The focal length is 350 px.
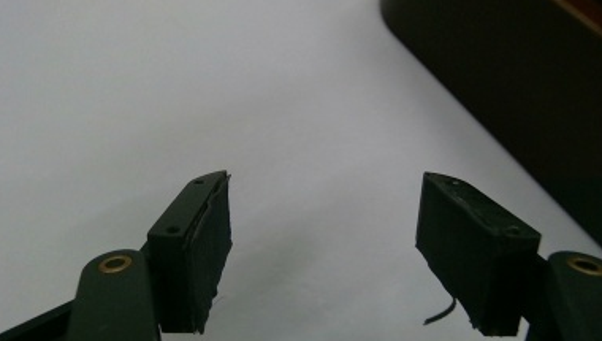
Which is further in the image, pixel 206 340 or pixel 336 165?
pixel 336 165

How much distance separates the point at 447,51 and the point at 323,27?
6.9cm

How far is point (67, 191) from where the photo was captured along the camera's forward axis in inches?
5.71

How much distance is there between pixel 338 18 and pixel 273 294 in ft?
0.514

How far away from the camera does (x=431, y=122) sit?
0.563ft

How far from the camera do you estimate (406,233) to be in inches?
5.70

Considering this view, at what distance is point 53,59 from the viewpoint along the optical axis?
0.177 m

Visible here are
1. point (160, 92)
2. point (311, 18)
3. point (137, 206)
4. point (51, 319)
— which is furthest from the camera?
point (311, 18)

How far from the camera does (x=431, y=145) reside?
0.544 ft

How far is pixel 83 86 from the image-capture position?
17.0 cm

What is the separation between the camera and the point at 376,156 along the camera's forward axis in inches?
6.34

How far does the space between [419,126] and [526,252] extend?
0.111 meters

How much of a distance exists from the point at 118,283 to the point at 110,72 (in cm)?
15.0

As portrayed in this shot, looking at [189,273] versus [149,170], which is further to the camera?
[149,170]

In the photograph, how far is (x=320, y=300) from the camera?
131mm

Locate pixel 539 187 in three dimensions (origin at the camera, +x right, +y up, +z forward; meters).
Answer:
(0.109, -0.008, 0.158)

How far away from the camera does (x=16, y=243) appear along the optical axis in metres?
0.134

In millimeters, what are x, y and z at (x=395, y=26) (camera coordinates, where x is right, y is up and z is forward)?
(52, 80, 193)

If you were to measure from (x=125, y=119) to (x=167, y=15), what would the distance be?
73mm

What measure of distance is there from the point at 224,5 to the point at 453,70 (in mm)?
133

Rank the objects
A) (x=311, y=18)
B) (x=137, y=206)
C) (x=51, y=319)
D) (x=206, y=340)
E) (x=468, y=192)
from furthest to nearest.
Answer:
(x=311, y=18) > (x=137, y=206) > (x=206, y=340) > (x=468, y=192) > (x=51, y=319)

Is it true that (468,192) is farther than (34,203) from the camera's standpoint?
No

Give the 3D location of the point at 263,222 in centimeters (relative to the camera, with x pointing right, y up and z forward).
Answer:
(-1.6, -2.2, 14.4)
